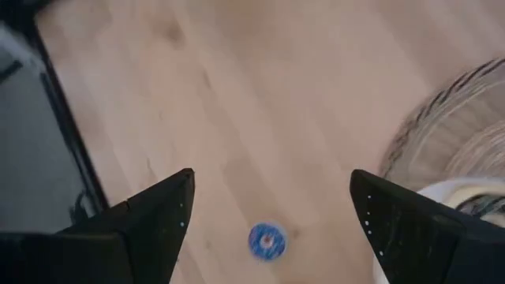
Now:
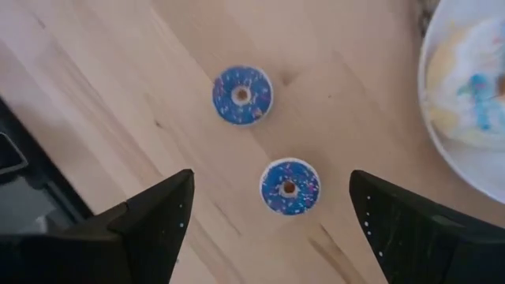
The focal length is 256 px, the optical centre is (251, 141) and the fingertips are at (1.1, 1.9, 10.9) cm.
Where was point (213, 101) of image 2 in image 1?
[248, 241]
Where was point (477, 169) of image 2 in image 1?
out of view
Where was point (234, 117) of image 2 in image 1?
[260, 253]
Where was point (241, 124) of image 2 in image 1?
[263, 259]
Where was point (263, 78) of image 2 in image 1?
[282, 236]
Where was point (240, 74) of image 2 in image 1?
[267, 229]
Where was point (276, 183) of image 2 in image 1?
out of view
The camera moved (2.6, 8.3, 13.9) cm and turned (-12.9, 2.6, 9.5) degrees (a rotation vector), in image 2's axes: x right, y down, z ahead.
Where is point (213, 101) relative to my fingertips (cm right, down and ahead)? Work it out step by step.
Same point in image 1: (248, 241)
Lens distortion: small
Corrected for the turn = (248, 241) rotated by (12.9, -2.6, -9.5) degrees = (248, 179)
Shift in y = 179 - 101 = 78 px
Pixels from centre = 179 - 141 = 38 px
Depth = (focal length × move down - pixels from centre × move ahead) / shift = (256 × 8.3 - 38 × 13.9) / 78 = (2124.8 - 528.2) / 78 = 1596.6 / 78 = 20.5 cm
Right of the camera = (x - centre x) × depth / focal length = (213 - 251) × 20.5 / 256 = -3.0 cm
Down from the camera = (y - centre y) × depth / focal length = (101 - 141) × 20.5 / 256 = -3.2 cm
Offset = (right, down, depth) - fingertips = (-3.0, -3.2, 20.5) - (1.1, 1.9, 10.9) = (-4.1, -5.1, 9.6) cm
Is that point where the fingertips would close? no
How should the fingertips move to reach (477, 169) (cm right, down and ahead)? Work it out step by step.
Same point in image 1: out of view, so can't triangulate
Depth by eye ≈ 16.4 cm
Right of the camera ≈ 14.7 cm
Down from the camera ≈ 1.8 cm
Offset = (right, down, depth) - fingertips = (14.7, 1.8, 16.4) - (1.1, 1.9, 10.9) = (13.6, -0.1, 5.5) cm
Is that point where the fingertips would close? no
